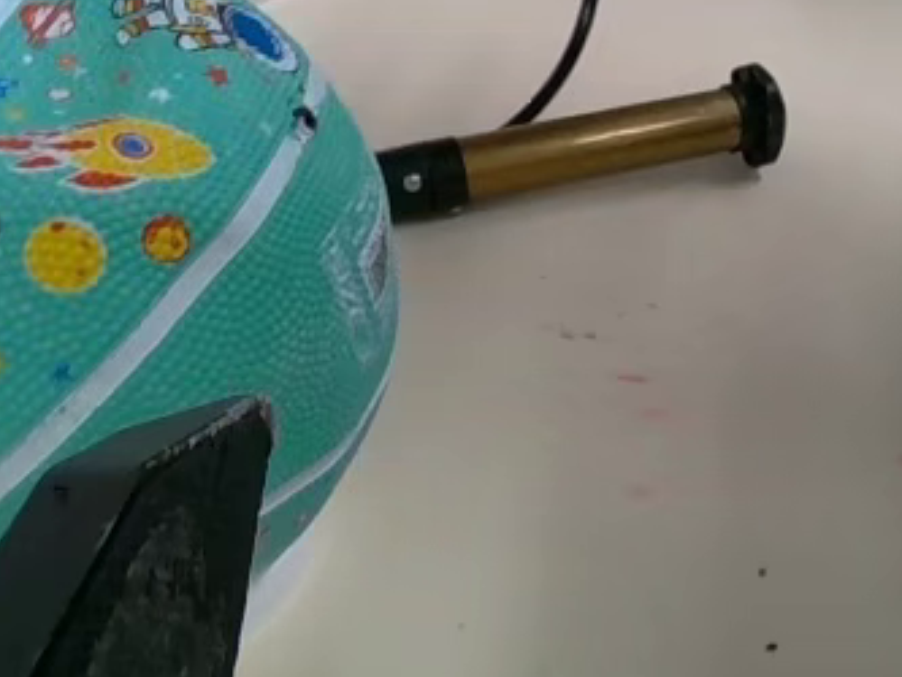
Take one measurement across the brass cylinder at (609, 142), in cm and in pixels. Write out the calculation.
Physical span ~ 12.6 cm
Opposite edges: (466, 170), (740, 118)
Span in pixels = sqrt((740 - 466)**2 + (170 - 118)**2) = 279 px
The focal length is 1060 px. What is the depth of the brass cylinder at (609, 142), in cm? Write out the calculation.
Depth = focal length * physical span / span in pixels = 1060 * 12.6 / 279 = 47.9 cm
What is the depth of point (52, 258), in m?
0.181
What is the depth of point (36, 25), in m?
0.205
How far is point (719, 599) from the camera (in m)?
0.280
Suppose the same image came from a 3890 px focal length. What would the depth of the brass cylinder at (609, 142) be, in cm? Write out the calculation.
Depth = focal length * physical span / span in pixels = 3890 * 12.6 / 279 = 175.7 cm
